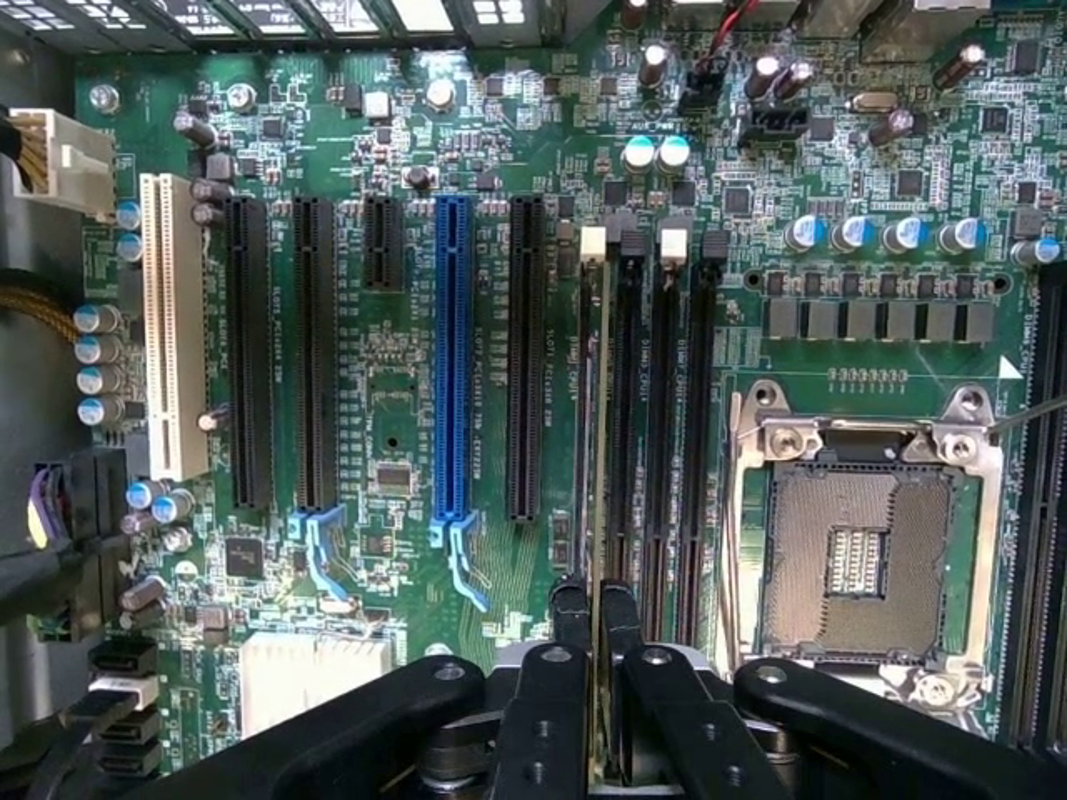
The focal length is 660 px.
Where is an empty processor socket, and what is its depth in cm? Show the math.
Position in the image: (857, 534)
Opposite edges: (853, 659), (867, 463)
Size in the image = sqrt((867 - 853)^2 + (659 - 463)^2) = 196 px
True size ≈ 5.8 cm
Depth = focal length * true size / size in the image = 660 * 5.8 / 196 = 19.5 cm
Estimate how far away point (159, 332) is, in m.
0.18
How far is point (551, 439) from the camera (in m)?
0.19
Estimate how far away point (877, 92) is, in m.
0.17
